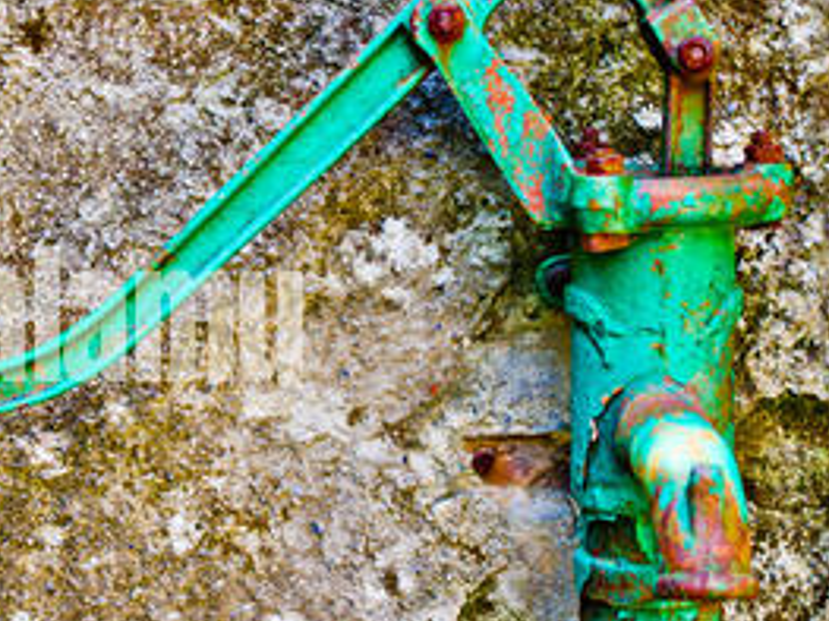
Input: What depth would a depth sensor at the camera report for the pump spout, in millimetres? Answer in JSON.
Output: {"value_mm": 1116}
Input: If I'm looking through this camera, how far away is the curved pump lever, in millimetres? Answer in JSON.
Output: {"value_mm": 1196}
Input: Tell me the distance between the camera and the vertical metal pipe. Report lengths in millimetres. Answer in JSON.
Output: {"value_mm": 1182}
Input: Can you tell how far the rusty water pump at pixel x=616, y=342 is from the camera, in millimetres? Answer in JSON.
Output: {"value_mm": 1195}
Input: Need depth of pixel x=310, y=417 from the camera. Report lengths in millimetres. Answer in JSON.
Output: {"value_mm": 1298}
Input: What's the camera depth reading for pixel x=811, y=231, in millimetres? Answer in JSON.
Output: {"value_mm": 1274}
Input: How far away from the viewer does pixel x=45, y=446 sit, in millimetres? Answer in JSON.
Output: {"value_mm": 1292}
